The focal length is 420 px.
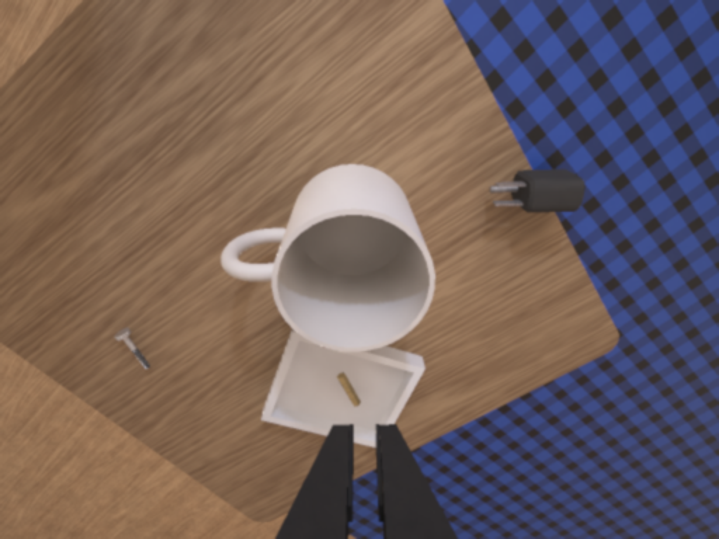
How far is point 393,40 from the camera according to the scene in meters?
0.252

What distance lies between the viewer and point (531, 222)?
0.308 metres

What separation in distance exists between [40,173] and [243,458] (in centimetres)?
30.4

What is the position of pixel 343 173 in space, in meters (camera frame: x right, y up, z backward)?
(-0.010, 0.061, -0.265)

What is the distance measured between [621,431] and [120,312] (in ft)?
1.572

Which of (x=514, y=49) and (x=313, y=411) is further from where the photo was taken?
(x=313, y=411)

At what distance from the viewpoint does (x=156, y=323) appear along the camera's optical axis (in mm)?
340

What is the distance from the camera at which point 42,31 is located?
3.299ft

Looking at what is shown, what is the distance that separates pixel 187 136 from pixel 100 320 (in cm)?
17.4

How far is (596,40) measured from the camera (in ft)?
0.842

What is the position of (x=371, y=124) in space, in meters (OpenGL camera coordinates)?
(0.008, 0.096, -0.273)

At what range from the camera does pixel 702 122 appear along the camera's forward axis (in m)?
0.281

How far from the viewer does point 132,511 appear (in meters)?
1.846

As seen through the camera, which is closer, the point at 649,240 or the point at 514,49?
the point at 514,49

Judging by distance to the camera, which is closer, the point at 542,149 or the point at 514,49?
the point at 514,49

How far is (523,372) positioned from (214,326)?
273 mm

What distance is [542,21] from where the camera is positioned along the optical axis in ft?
0.825
